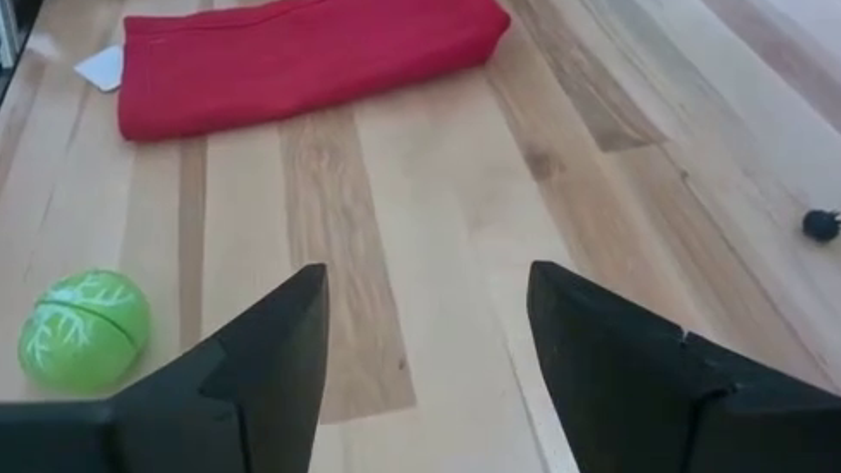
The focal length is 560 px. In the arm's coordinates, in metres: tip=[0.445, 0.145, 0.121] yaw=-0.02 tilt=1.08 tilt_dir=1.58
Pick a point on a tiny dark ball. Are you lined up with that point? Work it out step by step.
Tiny dark ball: at (824, 221)
Going straight down, the gripper lands at: (425, 469)
Offset right in the image ≈ 0.192 m
Offset up in the image ≈ 0.101 m
Image right, in the arm's axes = (cos(yaw), sin(yaw)) = (cos(-0.02), sin(-0.02)) = (1.000, -0.020)
Image up, in the arm's axes = (-sin(yaw), cos(yaw)) = (0.020, 1.000)
Move = offset right × image right + offset up × image up = 0.192 × (1.000, -0.020) + 0.101 × (0.020, 1.000) = (0.194, 0.097) m
Target = tip + move = (0.445, 0.145) + (0.194, 0.097) = (0.639, 0.242) m
Length of the move = √(0.194² + 0.097²) = 0.217 m
Lined up (within 0.02 m)? 0.217 ≥ 0.02, so no
